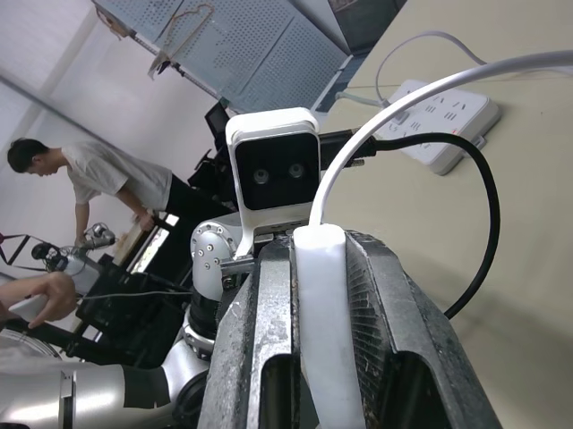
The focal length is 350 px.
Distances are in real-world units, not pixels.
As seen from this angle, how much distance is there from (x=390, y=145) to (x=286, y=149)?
0.062m

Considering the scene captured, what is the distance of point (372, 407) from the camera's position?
6.8 cm

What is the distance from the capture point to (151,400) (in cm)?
31.7

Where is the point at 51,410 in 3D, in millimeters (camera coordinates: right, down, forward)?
(-178, 153, 271)

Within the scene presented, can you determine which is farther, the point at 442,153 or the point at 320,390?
the point at 442,153

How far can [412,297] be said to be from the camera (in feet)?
0.221

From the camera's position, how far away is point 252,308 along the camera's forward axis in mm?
67

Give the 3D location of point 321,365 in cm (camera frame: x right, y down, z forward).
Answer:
(0.9, 3.6, 8.2)

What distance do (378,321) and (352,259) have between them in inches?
0.83

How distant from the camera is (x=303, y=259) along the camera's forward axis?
0.278ft

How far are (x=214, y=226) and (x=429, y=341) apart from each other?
25.6 cm

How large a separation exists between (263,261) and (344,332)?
0.086 feet

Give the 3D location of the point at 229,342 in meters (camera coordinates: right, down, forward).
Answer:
(-0.009, 0.023, 0.063)

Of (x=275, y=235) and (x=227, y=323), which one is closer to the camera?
(x=227, y=323)

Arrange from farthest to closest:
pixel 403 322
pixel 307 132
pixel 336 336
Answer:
pixel 307 132
pixel 336 336
pixel 403 322

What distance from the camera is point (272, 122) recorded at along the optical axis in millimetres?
168

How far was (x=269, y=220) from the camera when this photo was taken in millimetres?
191

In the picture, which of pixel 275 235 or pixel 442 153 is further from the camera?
pixel 442 153

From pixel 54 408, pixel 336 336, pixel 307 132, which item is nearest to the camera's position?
pixel 336 336

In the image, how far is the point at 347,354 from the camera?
0.083m

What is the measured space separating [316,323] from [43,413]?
0.293 meters

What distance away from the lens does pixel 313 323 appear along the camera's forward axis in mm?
83

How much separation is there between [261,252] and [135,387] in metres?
0.304
